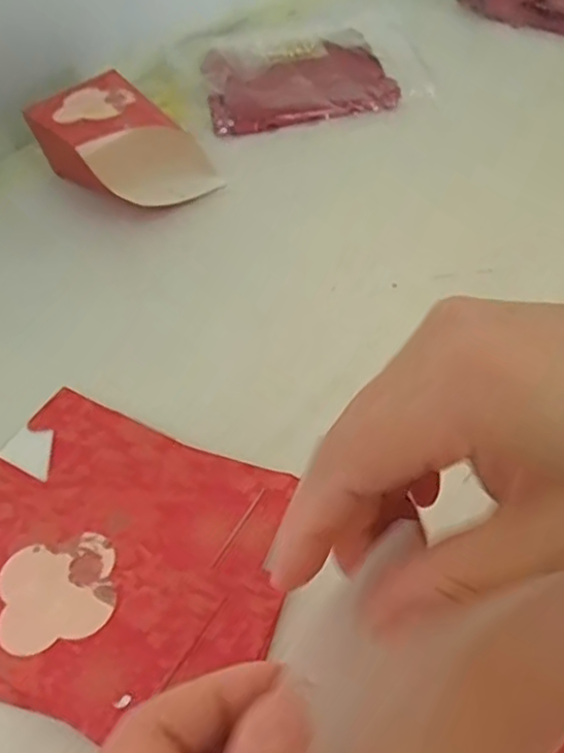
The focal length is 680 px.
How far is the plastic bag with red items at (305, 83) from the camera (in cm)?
76.5
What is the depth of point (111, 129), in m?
0.59
